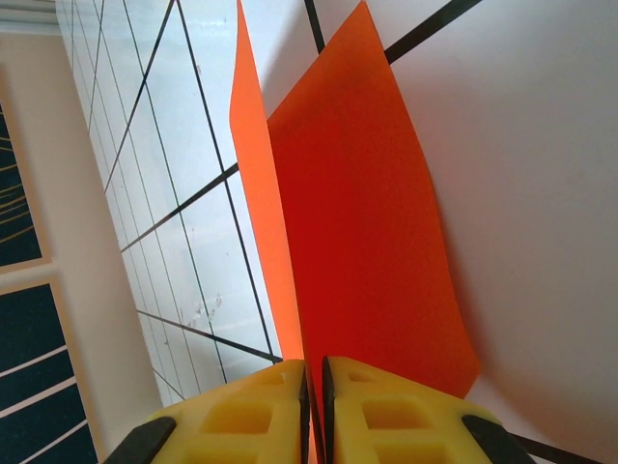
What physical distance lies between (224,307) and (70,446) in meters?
0.547

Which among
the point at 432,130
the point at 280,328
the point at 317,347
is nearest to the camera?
the point at 432,130

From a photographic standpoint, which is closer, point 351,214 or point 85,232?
point 351,214

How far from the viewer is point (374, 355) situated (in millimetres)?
113

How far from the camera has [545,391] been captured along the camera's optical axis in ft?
0.273

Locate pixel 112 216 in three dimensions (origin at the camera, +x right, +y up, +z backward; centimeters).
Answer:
(-31.8, 3.3, -61.5)

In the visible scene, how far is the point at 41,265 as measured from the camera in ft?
1.970

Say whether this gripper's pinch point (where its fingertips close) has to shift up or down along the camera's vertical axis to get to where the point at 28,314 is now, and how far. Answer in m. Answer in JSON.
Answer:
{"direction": "down", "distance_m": 0.087}

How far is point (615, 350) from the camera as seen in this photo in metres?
0.070

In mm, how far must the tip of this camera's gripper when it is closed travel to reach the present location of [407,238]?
42

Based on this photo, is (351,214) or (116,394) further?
(116,394)

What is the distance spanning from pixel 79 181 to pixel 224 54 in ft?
1.901

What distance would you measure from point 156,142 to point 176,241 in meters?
0.079

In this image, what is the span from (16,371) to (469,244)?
710 millimetres

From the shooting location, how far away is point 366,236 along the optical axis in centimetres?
10.9

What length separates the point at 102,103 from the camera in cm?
45.3

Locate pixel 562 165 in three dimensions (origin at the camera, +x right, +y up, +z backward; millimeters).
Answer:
(47, 13, -71)

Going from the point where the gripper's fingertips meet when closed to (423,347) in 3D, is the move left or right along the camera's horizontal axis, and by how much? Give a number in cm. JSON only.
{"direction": "right", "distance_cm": 2.9}

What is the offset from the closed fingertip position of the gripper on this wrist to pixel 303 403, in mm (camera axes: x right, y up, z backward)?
(-3, 2, 20)

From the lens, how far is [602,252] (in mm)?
69

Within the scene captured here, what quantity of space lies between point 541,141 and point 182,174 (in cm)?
22.9

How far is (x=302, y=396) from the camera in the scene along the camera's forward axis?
0.238 feet

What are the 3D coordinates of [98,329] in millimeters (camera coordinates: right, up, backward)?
(-346, -153, -622)

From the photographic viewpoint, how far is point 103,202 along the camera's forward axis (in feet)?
2.112

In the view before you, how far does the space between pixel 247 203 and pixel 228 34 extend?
73 mm

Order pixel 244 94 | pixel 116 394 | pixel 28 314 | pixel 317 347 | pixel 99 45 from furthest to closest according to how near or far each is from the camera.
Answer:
pixel 116 394 → pixel 28 314 → pixel 99 45 → pixel 244 94 → pixel 317 347

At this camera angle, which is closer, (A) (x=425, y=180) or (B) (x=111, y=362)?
(A) (x=425, y=180)
